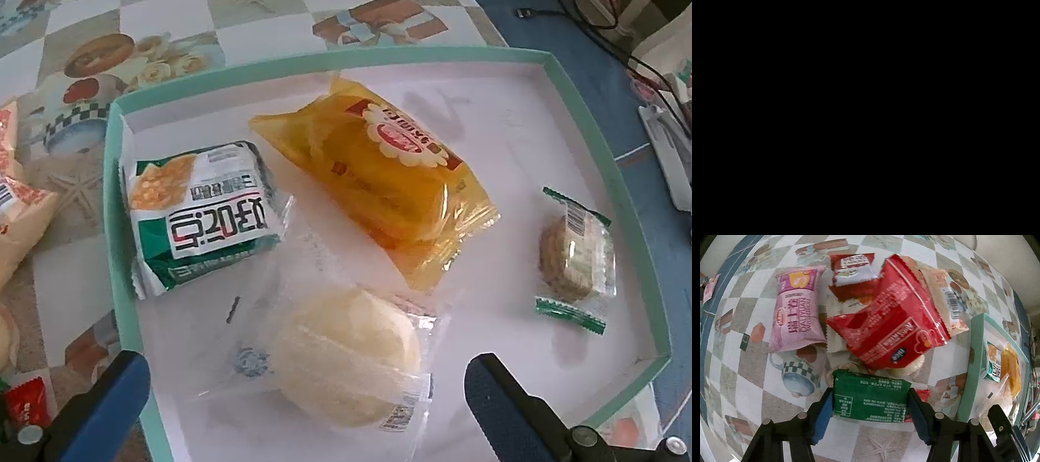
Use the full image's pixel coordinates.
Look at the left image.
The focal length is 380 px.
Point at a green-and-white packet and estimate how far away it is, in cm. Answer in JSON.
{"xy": [204, 215], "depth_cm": 15.1}
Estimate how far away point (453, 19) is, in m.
0.24
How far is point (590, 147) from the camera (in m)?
0.20
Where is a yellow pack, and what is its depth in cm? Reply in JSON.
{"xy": [377, 177], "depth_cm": 15.0}
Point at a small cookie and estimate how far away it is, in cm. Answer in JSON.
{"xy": [574, 259], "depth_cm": 16.6}
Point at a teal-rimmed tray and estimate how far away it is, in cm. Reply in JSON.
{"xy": [116, 219], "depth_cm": 15.0}
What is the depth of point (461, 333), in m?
0.17
